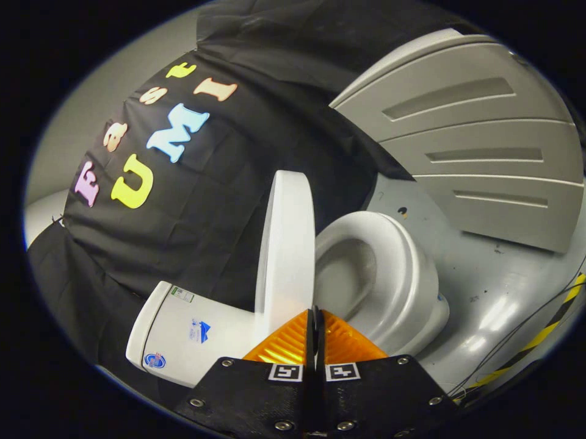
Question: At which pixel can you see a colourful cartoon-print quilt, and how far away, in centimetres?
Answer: Not in the image.

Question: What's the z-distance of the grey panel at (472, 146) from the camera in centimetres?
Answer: 16.2

